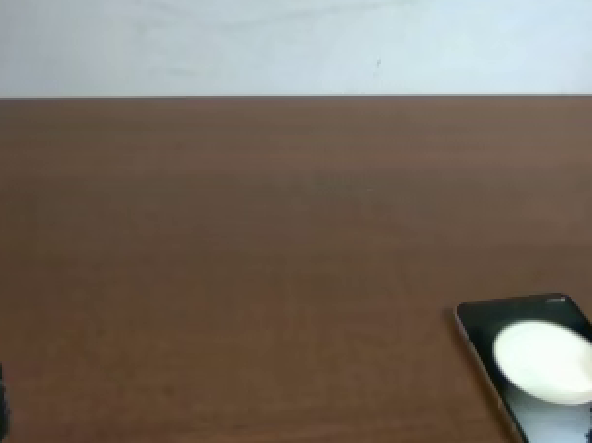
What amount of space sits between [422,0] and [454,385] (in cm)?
38.5

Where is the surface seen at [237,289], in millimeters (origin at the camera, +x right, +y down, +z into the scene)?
(-34, 39, 375)

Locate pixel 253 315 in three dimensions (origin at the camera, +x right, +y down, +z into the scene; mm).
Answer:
(-24, 52, 358)

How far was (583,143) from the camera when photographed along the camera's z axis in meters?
0.545

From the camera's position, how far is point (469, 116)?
58.7 centimetres

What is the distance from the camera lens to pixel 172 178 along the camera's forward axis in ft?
1.573

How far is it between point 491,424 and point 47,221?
0.996ft

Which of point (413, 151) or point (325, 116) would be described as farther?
point (325, 116)

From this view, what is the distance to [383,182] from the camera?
1.586ft

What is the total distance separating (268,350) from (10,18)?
406 millimetres

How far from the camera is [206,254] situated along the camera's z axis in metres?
0.404

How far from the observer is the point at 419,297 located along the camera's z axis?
372mm

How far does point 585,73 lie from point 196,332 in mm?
491

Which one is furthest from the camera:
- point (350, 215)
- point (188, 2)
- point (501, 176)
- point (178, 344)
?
point (188, 2)

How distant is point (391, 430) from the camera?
29.5 cm

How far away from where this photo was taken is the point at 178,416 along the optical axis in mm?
301

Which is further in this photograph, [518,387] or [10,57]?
[10,57]

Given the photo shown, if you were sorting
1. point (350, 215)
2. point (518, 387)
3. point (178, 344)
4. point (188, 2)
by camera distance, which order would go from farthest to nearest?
point (188, 2) > point (350, 215) > point (178, 344) > point (518, 387)

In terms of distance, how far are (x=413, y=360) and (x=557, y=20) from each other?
419mm

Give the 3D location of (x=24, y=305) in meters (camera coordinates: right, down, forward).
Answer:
(-0.152, 0.047, 0.362)

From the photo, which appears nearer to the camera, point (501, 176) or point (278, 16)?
point (501, 176)

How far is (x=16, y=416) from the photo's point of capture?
0.981ft

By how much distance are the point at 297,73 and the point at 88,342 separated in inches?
13.92
